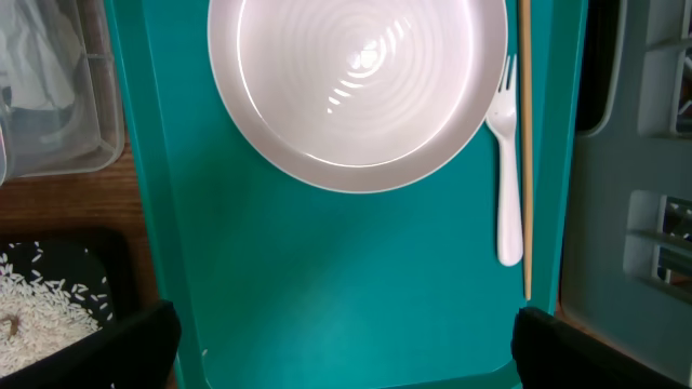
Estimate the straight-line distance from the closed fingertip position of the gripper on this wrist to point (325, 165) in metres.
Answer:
0.159

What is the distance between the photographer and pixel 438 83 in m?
0.242

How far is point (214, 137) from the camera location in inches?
9.39

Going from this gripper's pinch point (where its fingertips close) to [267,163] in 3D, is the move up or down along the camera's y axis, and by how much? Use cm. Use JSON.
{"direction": "up", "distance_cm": 5.6}

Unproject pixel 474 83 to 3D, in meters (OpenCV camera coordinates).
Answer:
(0.087, -0.077, 0.241)

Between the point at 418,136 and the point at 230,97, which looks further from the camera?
the point at 418,136

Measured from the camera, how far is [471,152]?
26.1 cm

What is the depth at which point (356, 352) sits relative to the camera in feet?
0.960

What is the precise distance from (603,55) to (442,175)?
130 millimetres

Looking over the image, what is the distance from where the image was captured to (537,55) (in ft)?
0.817

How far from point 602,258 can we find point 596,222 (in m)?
0.028

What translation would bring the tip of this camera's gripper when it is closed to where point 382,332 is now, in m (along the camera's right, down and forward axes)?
(0.030, 0.080, 0.196)

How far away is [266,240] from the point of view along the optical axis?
0.260 m

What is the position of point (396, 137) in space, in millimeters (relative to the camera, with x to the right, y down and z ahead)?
(34, -41, 247)

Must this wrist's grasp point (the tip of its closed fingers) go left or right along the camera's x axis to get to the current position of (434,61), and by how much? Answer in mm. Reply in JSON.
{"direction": "right", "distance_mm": 60}

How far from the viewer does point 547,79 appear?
25.4cm

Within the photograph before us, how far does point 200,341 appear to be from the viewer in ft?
0.899

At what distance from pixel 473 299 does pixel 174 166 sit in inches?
9.99

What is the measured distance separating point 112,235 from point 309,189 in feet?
0.465

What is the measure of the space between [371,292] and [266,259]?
0.284 feet

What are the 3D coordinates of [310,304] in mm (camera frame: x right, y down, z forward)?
(-29, 86, 277)

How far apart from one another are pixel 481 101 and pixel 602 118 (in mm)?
86

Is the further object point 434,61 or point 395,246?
point 395,246

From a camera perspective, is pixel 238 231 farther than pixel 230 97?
Yes

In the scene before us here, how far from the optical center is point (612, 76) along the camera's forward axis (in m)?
0.228
